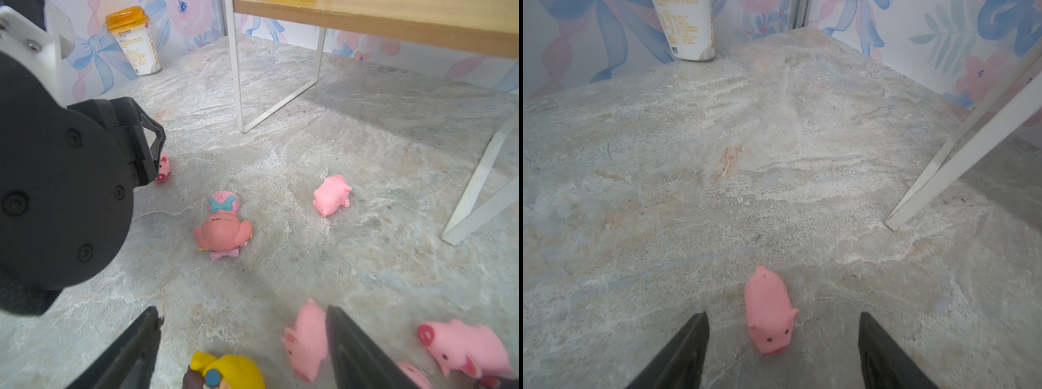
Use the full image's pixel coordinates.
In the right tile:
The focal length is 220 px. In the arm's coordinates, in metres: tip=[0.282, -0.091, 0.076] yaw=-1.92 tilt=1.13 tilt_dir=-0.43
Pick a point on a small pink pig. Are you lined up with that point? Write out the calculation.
Small pink pig: at (767, 315)
Going straight down, the gripper lands at: (769, 335)
Gap right in the image ≈ -0.002 m
Gap up in the image ≈ 0.010 m
Image right, in the arm's axes = (cos(yaw), sin(yaw)) = (cos(-1.92), sin(-1.92)) = (-0.342, -0.940)
Image up, in the arm's axes = (-sin(yaw), cos(yaw)) = (0.940, -0.342)
Move = gap right × image right + gap up × image up = -0.002 × (-0.342, -0.940) + 0.010 × (0.940, -0.342) = (0.010, -0.002) m
Target = tip + move = (0.282, -0.091) + (0.010, -0.002) = (0.292, -0.093) m
Length of the move = √(0.010² + (-0.002)²) = 0.010 m
Lined up (within 0.02 m)? 0.010 < 0.02, so yes
